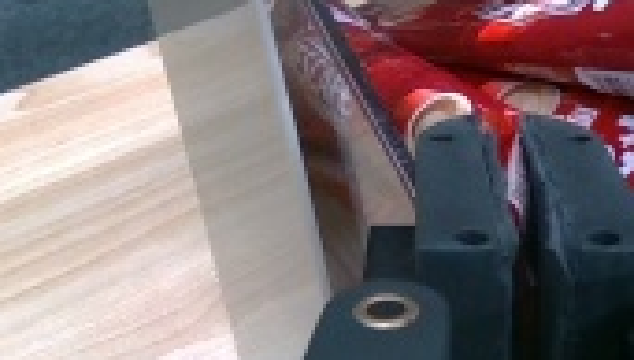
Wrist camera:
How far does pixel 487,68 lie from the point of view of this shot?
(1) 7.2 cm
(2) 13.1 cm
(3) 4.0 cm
(2) 13.1 cm
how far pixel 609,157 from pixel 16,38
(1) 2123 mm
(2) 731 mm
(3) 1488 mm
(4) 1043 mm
(3) 1488 mm
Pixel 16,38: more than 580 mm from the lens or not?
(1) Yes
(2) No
(1) Yes
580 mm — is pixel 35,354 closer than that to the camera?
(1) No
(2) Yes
(2) Yes
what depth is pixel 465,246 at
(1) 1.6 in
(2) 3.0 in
(2) 3.0 in
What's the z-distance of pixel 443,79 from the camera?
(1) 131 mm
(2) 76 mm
(1) 131 mm
